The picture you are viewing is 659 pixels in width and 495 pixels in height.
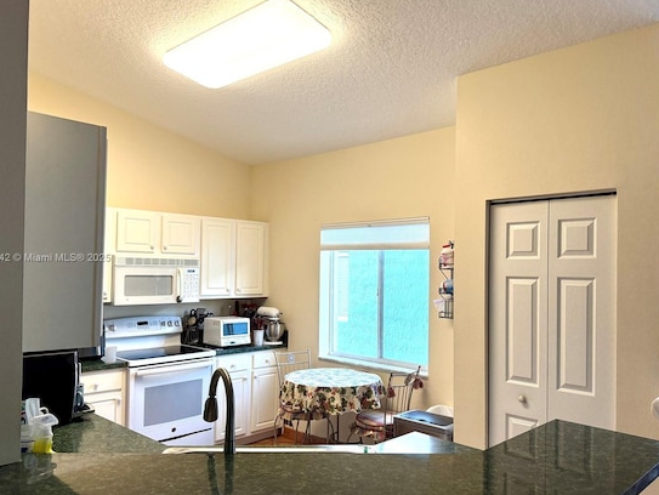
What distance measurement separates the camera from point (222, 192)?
5.26 m

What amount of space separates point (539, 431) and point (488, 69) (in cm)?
226

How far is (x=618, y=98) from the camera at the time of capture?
7.84 feet

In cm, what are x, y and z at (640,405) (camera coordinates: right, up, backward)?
(142, -72, -224)

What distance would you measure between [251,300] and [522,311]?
3.22 metres

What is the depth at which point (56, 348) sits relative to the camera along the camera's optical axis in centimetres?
153

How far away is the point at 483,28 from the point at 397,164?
1653 millimetres

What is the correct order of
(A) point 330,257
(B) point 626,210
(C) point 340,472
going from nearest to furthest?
1. (C) point 340,472
2. (B) point 626,210
3. (A) point 330,257

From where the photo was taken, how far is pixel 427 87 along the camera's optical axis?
3.23 metres

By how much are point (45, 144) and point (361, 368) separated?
3295 mm

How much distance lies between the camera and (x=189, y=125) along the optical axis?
4.64 m

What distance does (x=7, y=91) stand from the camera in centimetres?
107

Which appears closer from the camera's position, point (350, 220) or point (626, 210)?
point (626, 210)

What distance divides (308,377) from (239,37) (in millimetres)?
2408

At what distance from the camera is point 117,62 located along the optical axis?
3642 mm

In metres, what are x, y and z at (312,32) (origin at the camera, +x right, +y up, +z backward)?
(-0.09, 1.10, -2.62)

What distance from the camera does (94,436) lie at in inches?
82.2

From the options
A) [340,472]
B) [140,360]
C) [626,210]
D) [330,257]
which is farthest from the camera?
[330,257]

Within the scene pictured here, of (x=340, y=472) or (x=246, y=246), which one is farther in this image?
(x=246, y=246)

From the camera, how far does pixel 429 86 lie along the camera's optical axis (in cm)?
321

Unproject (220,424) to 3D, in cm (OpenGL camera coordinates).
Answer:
(-96, -157, -446)

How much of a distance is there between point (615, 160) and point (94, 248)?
228 cm

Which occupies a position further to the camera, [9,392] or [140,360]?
[140,360]
